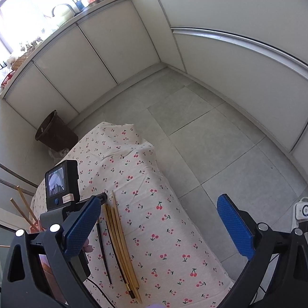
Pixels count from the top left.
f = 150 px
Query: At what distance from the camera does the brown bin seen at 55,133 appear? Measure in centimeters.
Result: 84.1 cm.
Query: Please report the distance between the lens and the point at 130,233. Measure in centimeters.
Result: 27.6 cm.
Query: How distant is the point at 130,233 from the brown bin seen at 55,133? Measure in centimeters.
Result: 90.6 cm.
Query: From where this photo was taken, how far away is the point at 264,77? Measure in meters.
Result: 0.301 m.
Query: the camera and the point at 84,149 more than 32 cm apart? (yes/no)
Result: Yes.
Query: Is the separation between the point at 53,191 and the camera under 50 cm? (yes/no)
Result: Yes.
